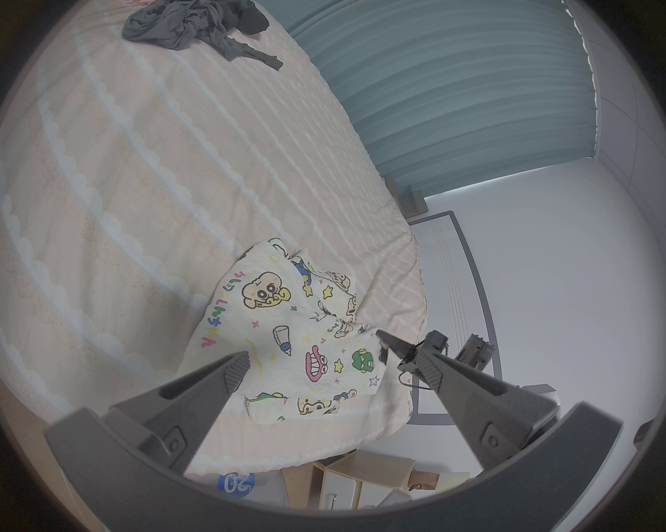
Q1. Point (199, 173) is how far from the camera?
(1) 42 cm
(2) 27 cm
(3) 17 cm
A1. (3) 17 cm

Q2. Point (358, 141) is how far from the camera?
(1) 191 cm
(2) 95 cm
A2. (2) 95 cm

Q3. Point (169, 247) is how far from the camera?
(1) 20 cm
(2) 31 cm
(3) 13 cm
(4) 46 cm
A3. (3) 13 cm

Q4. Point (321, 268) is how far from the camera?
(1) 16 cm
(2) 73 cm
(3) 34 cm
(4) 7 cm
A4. (3) 34 cm

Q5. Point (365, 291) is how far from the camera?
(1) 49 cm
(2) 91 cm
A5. (1) 49 cm

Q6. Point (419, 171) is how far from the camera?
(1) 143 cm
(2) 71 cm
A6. (1) 143 cm

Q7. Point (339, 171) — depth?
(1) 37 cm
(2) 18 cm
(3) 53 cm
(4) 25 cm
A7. (3) 53 cm

